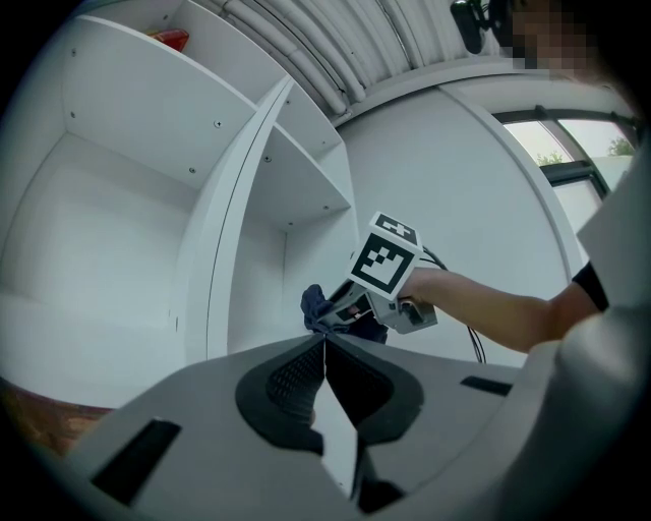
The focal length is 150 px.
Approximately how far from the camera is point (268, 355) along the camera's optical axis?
0.219 feet

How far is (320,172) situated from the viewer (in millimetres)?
274

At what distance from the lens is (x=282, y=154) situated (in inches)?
8.95

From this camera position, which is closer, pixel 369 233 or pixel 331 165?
pixel 369 233

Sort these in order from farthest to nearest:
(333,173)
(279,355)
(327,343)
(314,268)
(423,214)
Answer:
(423,214), (333,173), (314,268), (327,343), (279,355)

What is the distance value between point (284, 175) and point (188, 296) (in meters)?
0.271

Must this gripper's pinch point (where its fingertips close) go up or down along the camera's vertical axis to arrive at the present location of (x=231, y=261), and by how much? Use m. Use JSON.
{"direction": "up", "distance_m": 0.053}

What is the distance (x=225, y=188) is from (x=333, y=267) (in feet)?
0.952

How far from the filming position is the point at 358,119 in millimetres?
1007

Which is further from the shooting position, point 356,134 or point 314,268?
point 356,134

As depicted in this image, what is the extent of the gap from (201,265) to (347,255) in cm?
30.1

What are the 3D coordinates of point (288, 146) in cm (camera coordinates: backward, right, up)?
(-21.4, -6.2, 18.6)

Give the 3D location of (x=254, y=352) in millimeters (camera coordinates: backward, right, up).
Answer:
(-69, -37, -48)

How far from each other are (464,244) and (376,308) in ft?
1.874

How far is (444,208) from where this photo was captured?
54.7 cm

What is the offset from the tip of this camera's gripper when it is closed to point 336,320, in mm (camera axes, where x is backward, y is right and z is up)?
(-115, 7, -38)

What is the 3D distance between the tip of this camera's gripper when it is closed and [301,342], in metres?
0.032

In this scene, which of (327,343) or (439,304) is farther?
(439,304)

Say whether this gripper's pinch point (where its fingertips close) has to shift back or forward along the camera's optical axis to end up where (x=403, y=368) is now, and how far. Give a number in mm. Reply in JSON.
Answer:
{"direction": "back", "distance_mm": 55}

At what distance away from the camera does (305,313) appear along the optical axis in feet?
0.851

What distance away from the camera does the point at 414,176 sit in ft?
2.137

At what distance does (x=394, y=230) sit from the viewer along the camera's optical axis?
0.160m

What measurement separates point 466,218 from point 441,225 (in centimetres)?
11.0

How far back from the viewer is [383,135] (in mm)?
819

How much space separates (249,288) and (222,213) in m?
0.293

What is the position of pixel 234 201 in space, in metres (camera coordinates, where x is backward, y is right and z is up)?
(-0.119, -0.081, 0.051)

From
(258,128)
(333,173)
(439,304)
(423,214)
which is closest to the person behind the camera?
(258,128)
